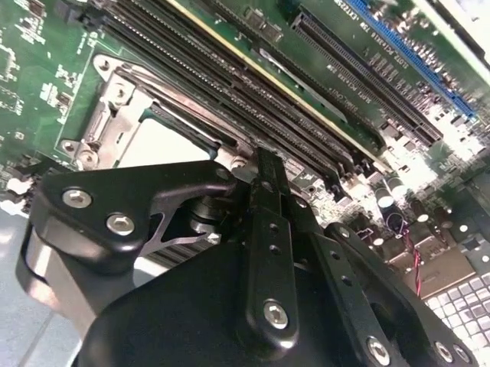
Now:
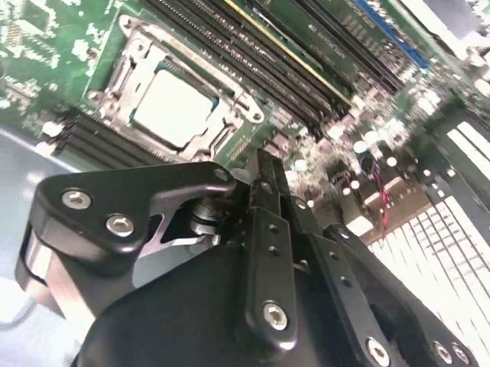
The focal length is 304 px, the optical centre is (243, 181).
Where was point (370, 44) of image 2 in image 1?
[401, 87]
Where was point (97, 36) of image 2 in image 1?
[69, 79]
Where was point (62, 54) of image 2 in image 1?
[27, 100]
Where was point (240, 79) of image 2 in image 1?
[242, 127]
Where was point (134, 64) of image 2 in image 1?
[115, 111]
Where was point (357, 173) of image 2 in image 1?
[380, 226]
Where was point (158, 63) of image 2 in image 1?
[144, 110]
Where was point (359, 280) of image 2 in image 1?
on the gripper
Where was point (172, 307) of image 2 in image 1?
on the gripper
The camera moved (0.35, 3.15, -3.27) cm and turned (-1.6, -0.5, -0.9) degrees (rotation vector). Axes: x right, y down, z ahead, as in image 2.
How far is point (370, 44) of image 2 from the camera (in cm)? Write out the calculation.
Same point in image 1: (401, 87)
Lens distortion: small
With the camera's turn undone = (401, 87) rotated by (1.6, 0.5, 0.9) degrees = (407, 80)
Shift in x = 407 − 370 = 37 px
Pixels from centre = 407 − 243 = 164 px
Depth = (focal length × move right − pixels from centre × move ahead) ÷ shift = (304 × 0.35 − 164 × (-3.27)) ÷ 37 = (106.4 − (-536.28)) ÷ 37 = 642.68 ÷ 37 = 17.4 cm
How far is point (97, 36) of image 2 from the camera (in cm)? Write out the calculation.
Same point in image 1: (69, 79)
Lens distortion: small
With the camera's turn undone = (69, 79) rotated by (1.6, 0.5, 0.9) degrees = (72, 67)
Shift in y = 67 − 36 = 31 px
Pixels from centre = 67 − 181 = -114 px
Depth = (focal length × move down − pixels from centre × move ahead) ÷ shift = (304 × 3.15 − (-114) × (-3.27)) ÷ 31 = (957.6 − 372.78) ÷ 31 = 584.82 ÷ 31 = 18.9 cm
